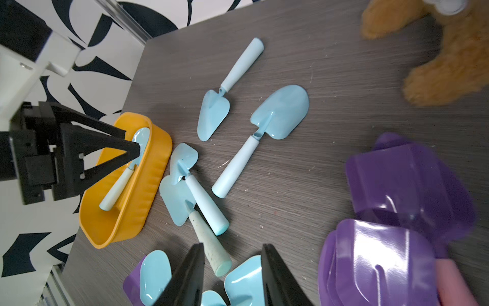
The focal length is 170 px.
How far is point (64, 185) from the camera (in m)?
0.164
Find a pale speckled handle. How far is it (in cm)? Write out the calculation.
Position in the image: (211, 246)
Edge pixels: (194, 209), (226, 274)
Size in pixels = sqrt((226 - 194)^2 + (274 - 209)^2) = 72 px
True size: about 10.5 cm
Distance = focal length * true size / size in pixels = 170 * 10.5 / 72 = 24.8 cm
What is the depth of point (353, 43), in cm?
24.3
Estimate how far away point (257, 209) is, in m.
0.249
